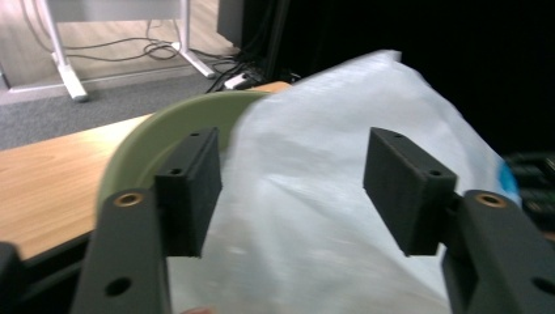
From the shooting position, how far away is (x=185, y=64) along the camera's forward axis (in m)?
1.913

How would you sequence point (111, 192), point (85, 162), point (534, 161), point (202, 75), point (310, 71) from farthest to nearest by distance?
point (202, 75)
point (310, 71)
point (85, 162)
point (534, 161)
point (111, 192)

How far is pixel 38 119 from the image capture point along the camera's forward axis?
1277 millimetres

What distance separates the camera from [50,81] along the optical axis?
1.467 m

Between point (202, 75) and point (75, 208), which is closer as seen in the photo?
point (75, 208)

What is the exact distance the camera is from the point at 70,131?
1.264 meters

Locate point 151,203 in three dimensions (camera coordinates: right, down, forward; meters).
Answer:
(-0.031, 0.012, 0.070)

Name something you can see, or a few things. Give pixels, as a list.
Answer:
- bag (314, 202)

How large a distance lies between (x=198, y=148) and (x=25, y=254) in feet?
1.103

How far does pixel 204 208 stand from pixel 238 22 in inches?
74.85

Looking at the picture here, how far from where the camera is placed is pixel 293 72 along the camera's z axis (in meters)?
1.770

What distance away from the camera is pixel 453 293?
67mm

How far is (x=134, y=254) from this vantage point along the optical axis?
0.183 ft

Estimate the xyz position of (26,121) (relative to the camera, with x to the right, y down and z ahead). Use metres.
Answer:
(-1.112, -0.158, 1.254)

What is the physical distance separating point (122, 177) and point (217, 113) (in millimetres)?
103

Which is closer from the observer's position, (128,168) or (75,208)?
(128,168)

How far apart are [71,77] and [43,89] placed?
139mm

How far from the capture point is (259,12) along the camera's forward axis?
5.471 feet
